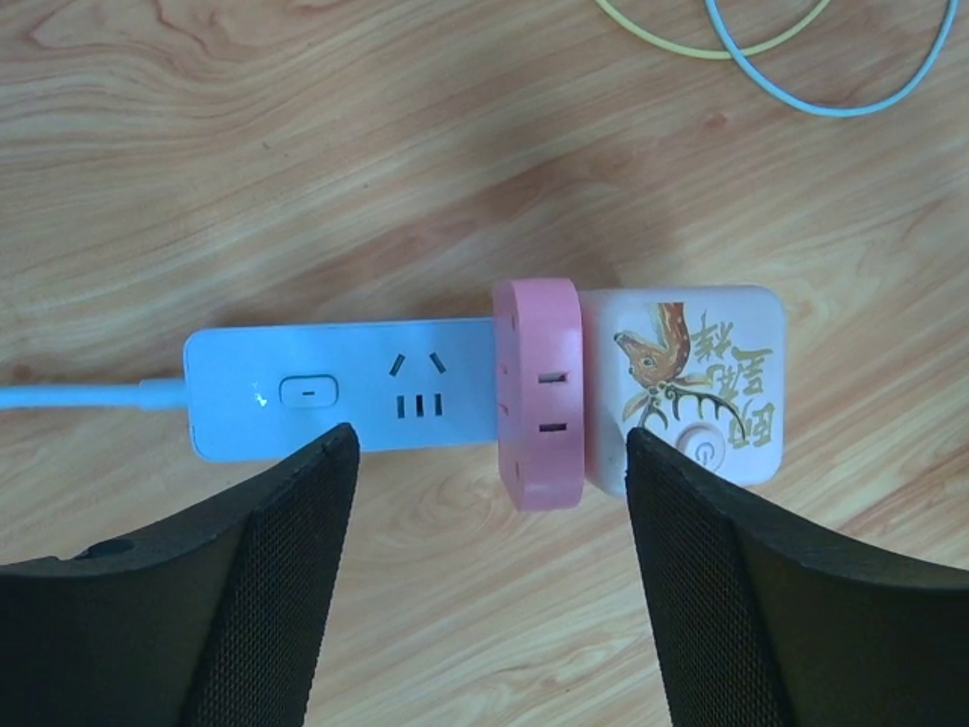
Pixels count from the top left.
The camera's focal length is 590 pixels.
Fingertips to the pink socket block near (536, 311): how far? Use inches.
1.4
